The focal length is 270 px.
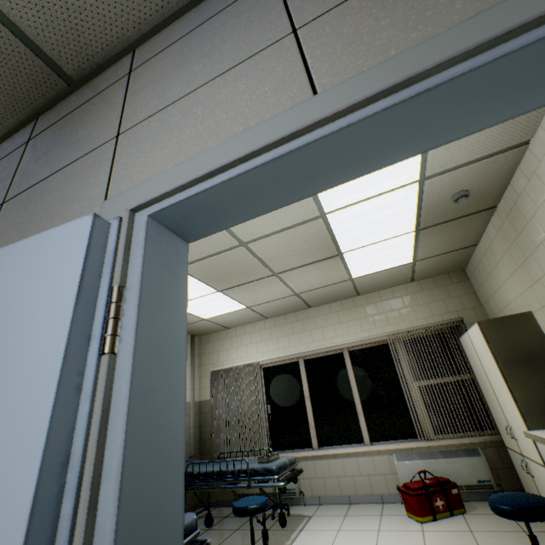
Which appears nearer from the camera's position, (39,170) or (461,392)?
(39,170)

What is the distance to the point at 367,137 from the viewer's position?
71 cm

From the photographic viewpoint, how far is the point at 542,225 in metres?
2.59

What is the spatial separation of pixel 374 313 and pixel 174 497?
5.11 metres

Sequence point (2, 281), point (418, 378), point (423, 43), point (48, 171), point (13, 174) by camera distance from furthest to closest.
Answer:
point (418, 378) > point (13, 174) > point (48, 171) > point (2, 281) > point (423, 43)

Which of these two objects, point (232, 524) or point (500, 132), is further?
point (232, 524)

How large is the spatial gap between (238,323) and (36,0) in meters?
5.40

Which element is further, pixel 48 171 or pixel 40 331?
pixel 48 171

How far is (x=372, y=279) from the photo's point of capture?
481 centimetres

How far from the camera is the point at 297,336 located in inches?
225

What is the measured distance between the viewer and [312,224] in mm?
3113

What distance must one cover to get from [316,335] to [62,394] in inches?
206

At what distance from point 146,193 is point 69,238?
0.26 metres

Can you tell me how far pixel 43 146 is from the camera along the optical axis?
1.51 meters

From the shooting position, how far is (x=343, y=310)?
553 centimetres

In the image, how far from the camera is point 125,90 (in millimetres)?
1329

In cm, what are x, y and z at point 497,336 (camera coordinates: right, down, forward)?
(266, 76, 322)

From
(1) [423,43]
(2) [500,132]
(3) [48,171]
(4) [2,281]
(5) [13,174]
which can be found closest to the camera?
(1) [423,43]

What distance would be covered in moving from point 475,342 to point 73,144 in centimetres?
460

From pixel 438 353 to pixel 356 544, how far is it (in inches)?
121

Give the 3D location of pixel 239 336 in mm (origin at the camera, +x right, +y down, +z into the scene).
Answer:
(-752, 1476, 6254)

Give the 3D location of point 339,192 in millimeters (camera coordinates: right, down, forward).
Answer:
(662, -788, 2697)

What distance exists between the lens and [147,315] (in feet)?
2.46
